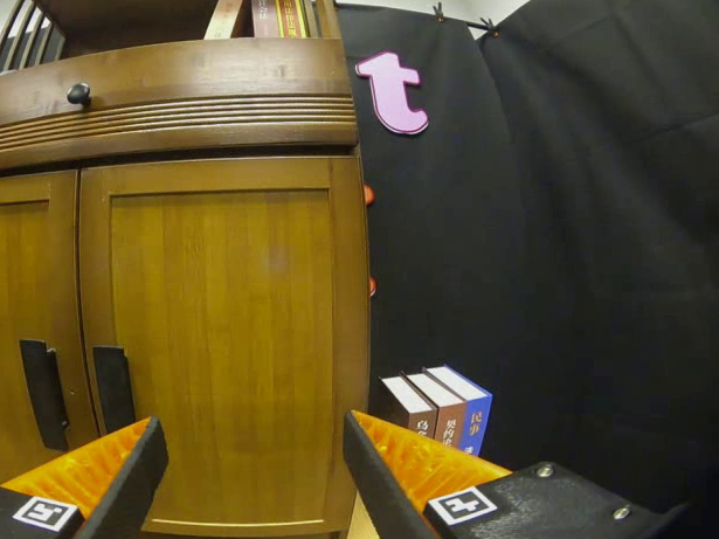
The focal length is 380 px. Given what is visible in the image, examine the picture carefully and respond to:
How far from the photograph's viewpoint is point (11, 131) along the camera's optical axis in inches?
9.68

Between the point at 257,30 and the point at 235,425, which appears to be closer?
the point at 235,425

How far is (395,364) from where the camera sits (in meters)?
0.91

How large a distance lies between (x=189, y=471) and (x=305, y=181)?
380 mm

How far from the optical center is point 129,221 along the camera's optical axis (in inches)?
12.00

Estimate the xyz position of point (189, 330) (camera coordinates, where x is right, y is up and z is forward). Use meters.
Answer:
(-0.158, -0.069, 0.326)

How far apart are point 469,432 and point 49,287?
1.801ft

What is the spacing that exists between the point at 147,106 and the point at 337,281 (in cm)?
27.5

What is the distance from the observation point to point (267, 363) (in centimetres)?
34.6

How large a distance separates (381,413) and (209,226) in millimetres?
420

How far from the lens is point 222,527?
0.35 metres

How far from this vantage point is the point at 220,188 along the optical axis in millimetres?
325

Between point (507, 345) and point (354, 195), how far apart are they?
2.702 feet

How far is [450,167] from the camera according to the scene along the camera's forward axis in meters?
0.94

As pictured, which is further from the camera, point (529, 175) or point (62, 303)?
point (529, 175)

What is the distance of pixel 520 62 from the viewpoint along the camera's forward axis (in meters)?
0.97

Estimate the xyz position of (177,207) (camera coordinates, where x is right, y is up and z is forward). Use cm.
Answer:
(-17.0, 6.7, 31.7)

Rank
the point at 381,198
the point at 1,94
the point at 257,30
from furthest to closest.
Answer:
the point at 381,198 > the point at 257,30 > the point at 1,94

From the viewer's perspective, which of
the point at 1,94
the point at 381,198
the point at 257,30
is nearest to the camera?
the point at 1,94

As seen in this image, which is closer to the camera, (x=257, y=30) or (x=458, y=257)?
(x=257, y=30)

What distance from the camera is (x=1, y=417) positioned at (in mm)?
257

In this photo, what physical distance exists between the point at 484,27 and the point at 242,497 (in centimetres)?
151.3

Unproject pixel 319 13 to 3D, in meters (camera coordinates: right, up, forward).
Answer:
(-0.020, 0.368, 0.375)
